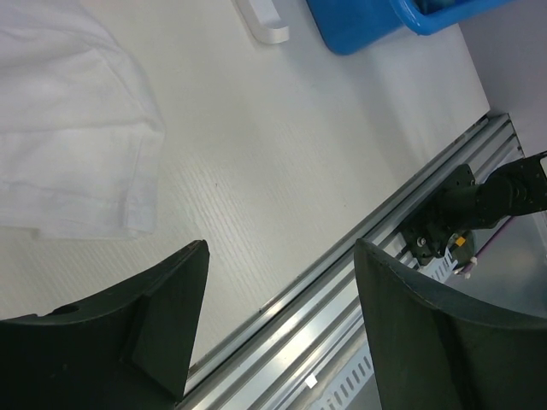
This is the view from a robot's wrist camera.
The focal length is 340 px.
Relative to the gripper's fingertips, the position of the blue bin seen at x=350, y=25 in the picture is higher.
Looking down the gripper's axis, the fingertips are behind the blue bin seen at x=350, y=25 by 304 mm.
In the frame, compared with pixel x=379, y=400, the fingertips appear higher.
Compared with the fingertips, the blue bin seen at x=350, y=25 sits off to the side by 76 mm to the right.
